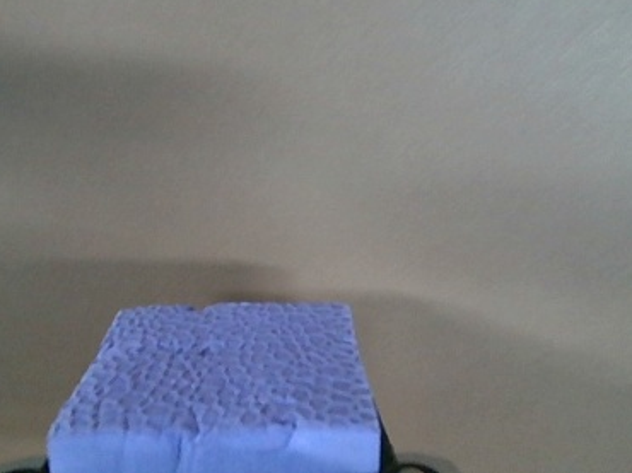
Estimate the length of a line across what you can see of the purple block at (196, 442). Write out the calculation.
True size ≈ 5.8 cm
Edges: (48, 442), (380, 442)
Size in the image = 380 − 48 = 332 px
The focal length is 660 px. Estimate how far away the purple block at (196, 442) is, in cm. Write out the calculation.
Depth = focal length × true size / size in the image = 660 × 5.8 / 332 = 11.5 cm
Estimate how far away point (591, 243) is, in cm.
20.0
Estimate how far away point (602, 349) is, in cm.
20.6
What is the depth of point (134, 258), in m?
0.210
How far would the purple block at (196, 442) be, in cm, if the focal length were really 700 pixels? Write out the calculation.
Depth = focal length × true size / size in the image = 700 × 5.8 / 332 = 12.2 cm
